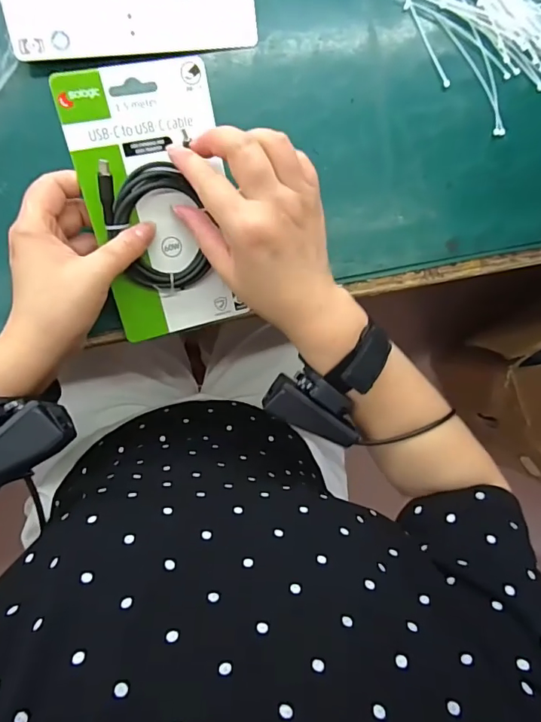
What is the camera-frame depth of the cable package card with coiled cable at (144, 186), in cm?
33.2
